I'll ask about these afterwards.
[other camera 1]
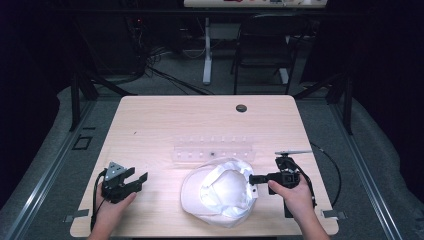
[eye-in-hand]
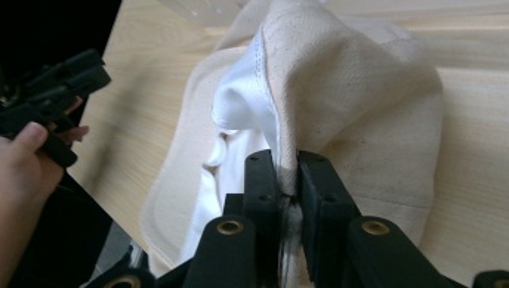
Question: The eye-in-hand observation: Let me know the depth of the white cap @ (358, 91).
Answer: 119 millimeters

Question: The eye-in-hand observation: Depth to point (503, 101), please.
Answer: 159 millimeters

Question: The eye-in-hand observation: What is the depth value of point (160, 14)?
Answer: 445 millimeters

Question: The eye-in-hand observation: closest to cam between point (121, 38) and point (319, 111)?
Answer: point (319, 111)

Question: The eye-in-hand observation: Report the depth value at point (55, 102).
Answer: 342 millimeters

